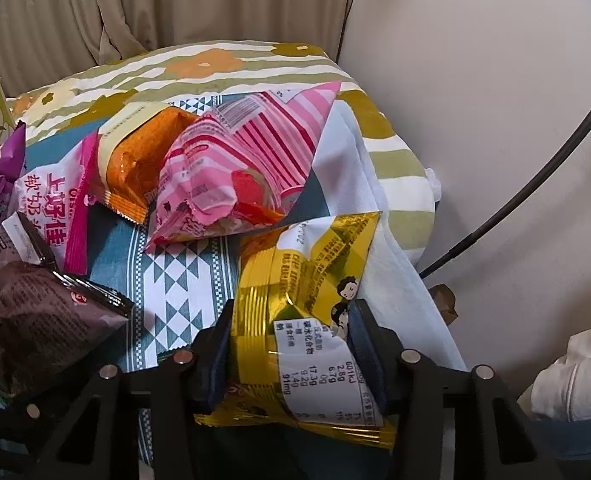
### what is distance of the gold foil packet at (x=315, y=283) to the camera
Answer in centimeters.
10.1cm

### what is distance of the spot at pixel (x=296, y=160) to the camera
Answer in centimeters.
13.1cm

### what is distance of the spot at pixel (x=73, y=272) to the camera
Answer in centimeters.
12.5cm

### what is distance of the spot at pixel (x=477, y=325) to the camera
Answer in centimeters.
53.7cm

### what is distance of the spot at pixel (x=149, y=62) to the camera
Answer in centimeters.
70.4cm

### what is distance of the spot at pixel (x=461, y=384) to the camera
Answer in centimeters.
5.9cm

